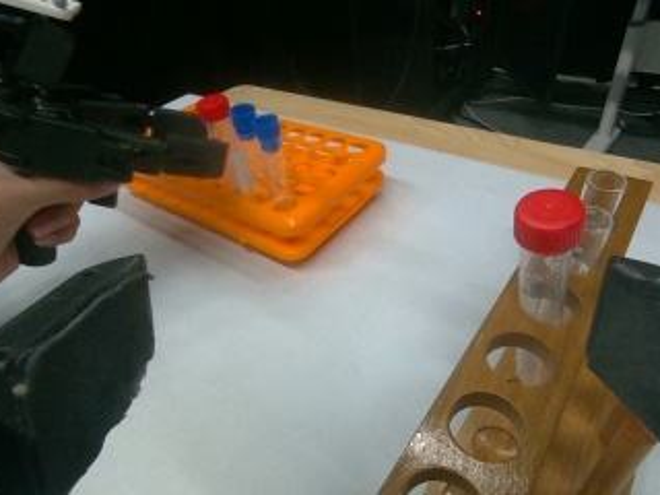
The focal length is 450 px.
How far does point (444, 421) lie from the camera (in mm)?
141

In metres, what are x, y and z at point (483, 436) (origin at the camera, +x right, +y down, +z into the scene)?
(0.054, 0.066, 0.156)

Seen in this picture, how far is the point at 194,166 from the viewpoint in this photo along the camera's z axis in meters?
0.287

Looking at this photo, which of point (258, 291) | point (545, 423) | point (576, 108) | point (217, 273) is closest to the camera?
point (545, 423)

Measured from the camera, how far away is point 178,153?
0.910 ft

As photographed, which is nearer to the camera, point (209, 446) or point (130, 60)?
point (209, 446)

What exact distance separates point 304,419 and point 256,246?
13.8cm

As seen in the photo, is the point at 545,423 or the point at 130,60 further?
the point at 130,60

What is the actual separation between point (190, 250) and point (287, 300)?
106 millimetres

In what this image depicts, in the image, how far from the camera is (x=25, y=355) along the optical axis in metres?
0.057

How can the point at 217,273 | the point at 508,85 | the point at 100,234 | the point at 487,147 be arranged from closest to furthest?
the point at 217,273, the point at 100,234, the point at 487,147, the point at 508,85

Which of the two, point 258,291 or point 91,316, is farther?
point 258,291

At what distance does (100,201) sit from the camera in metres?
0.293

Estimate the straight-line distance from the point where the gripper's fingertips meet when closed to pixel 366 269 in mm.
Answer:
211

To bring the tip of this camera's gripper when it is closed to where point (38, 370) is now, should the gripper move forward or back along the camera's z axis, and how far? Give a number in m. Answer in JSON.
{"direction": "back", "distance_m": 0.055}

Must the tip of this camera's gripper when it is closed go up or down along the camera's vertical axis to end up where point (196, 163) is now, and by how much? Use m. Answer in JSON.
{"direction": "up", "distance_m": 0.062}

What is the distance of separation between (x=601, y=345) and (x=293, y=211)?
23.8cm

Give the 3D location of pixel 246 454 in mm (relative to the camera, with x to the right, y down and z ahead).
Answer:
(-43, 107, 229)

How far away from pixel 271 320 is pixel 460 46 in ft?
5.731

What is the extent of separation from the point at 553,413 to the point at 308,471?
0.127 metres

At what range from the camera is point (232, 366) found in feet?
0.892

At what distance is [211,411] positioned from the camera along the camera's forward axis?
0.820 ft

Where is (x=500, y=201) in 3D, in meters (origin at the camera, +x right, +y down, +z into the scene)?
(0.138, -0.038, 0.366)

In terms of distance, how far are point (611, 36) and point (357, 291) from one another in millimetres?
1992

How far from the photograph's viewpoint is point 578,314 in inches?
6.62

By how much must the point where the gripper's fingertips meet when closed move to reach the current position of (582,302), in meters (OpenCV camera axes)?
(0.089, 0.012, 0.058)

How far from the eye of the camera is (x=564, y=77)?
194.0cm
